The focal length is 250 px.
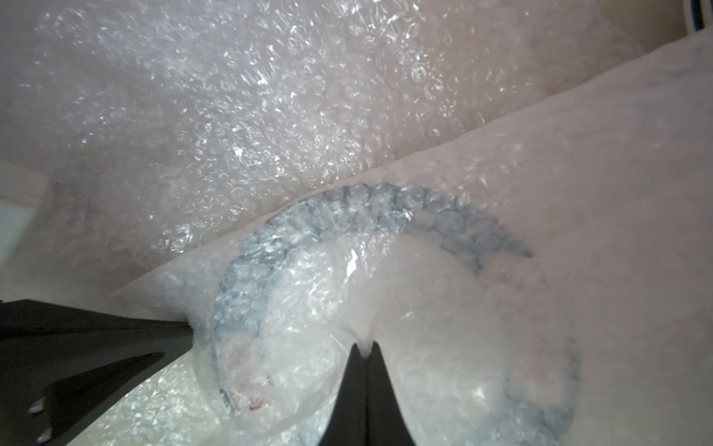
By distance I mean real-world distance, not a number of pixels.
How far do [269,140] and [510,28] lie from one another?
147 millimetres

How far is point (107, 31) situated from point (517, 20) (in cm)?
25.1

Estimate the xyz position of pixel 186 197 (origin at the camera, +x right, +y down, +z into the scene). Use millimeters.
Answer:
(-105, -13, 154)

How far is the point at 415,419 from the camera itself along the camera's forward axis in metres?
0.144

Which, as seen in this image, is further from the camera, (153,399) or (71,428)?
(153,399)

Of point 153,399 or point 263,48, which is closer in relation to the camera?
point 263,48

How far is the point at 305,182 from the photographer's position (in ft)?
0.470

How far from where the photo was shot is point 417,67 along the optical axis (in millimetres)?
138

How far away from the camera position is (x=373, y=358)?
8.3 centimetres

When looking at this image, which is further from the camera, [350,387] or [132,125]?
[132,125]

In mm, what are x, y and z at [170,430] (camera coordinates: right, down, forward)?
(-123, 129, 164)

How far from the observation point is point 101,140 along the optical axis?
0.530 ft

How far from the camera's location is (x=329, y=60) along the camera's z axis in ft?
0.460

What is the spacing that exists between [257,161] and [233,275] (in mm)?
63

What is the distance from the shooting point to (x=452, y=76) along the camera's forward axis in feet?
0.451

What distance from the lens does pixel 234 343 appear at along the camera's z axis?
0.149 metres

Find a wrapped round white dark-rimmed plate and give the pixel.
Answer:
[270, 246]

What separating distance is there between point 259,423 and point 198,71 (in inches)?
7.94
